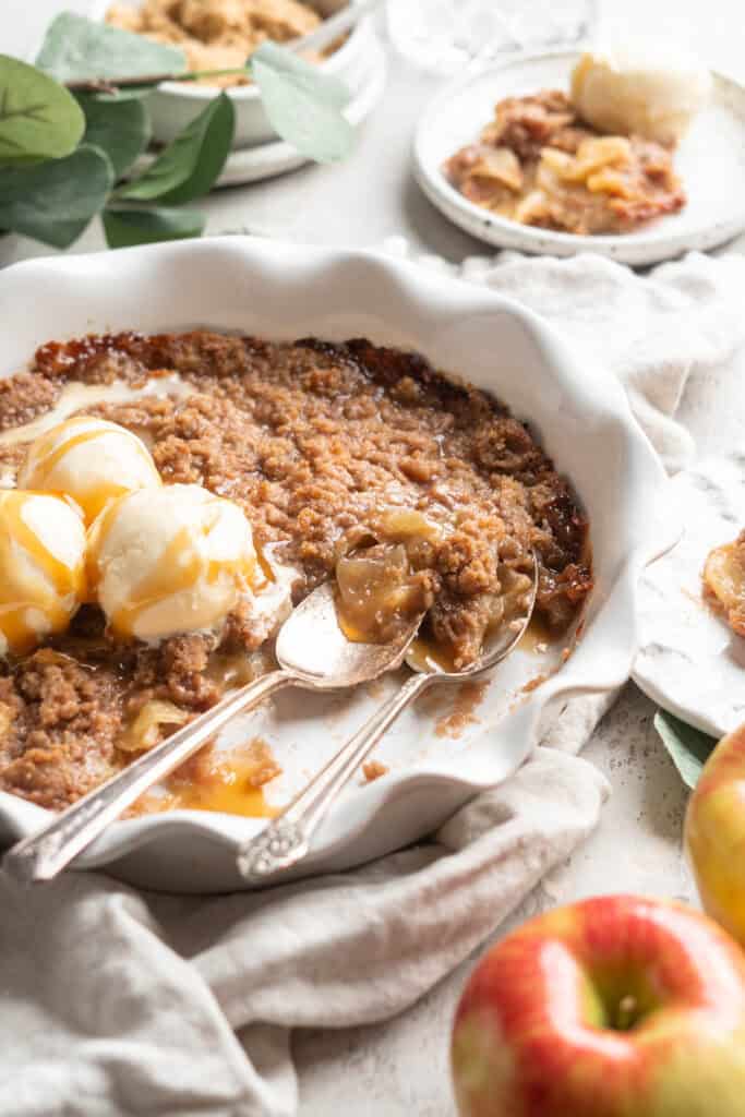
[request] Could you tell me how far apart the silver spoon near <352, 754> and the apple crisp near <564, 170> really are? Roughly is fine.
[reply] 16 inches.
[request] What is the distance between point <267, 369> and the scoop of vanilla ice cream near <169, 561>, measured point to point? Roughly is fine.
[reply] 6 inches.
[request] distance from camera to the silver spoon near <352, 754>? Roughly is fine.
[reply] 26 inches.
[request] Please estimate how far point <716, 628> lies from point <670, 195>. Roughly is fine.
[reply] 11 inches.
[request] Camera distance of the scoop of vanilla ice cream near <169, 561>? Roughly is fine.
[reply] 28 inches.
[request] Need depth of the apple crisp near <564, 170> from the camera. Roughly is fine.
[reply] 38 inches.
